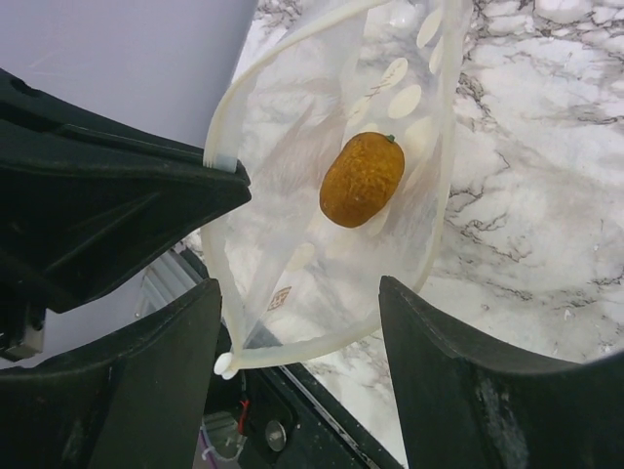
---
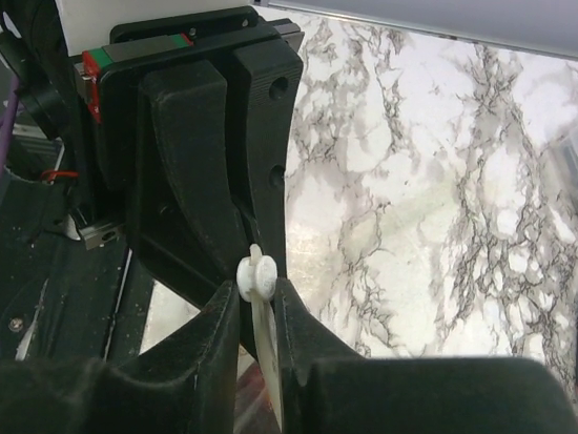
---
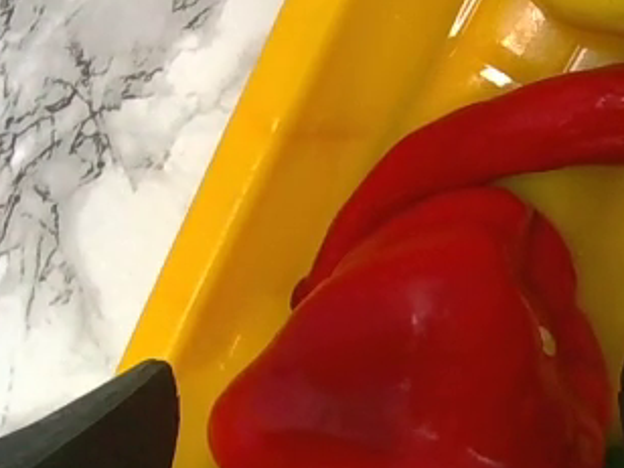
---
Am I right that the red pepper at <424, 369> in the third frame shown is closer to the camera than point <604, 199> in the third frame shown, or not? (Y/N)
Y.
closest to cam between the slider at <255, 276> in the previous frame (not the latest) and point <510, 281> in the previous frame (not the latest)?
The slider at <255, 276> in the previous frame (not the latest).
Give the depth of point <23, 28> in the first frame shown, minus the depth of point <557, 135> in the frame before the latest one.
-0.089m.
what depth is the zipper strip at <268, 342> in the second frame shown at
0.151m.
